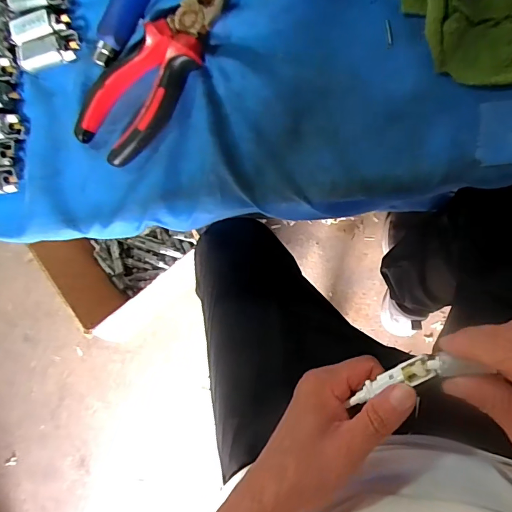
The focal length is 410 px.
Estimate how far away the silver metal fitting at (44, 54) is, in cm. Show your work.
Edge pixels: (17, 59), (79, 43)
Actual size ≈ 4.8 cm
Size in the image = √((79 − 17)² + (59 − 43)²) = 64 px
Depth = focal length × actual size / size in the image = 410 × 4.8 / 64 = 30.8 cm
